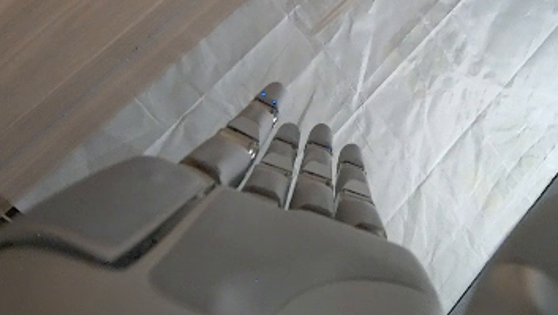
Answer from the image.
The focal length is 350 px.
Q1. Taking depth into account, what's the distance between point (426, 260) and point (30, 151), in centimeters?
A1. Roughly 80.6cm

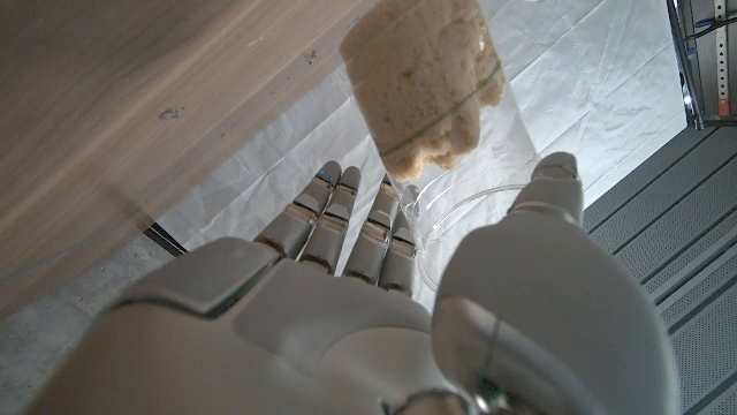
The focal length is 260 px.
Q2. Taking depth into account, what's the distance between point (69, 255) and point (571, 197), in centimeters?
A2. Roughly 59.4cm

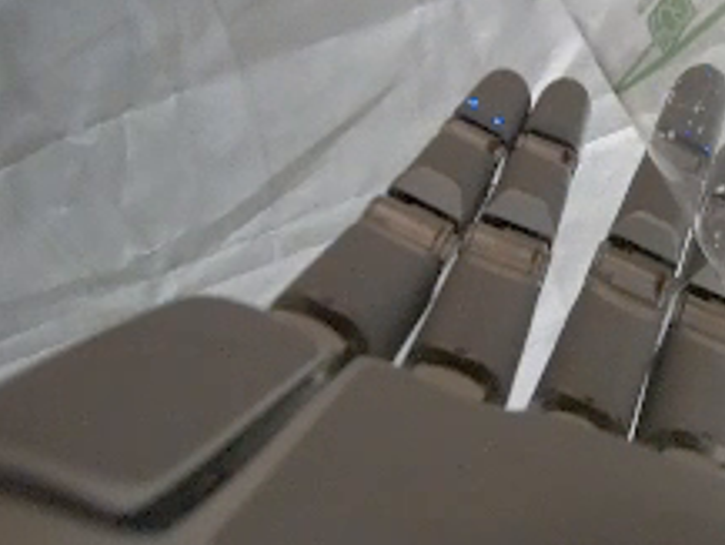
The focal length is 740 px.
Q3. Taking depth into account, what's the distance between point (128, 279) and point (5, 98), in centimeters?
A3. Roughly 15.0cm

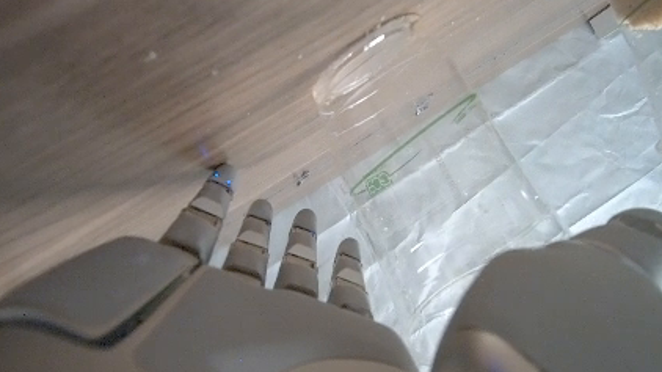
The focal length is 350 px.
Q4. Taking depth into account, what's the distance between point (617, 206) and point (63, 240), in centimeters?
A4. Roughly 88.3cm

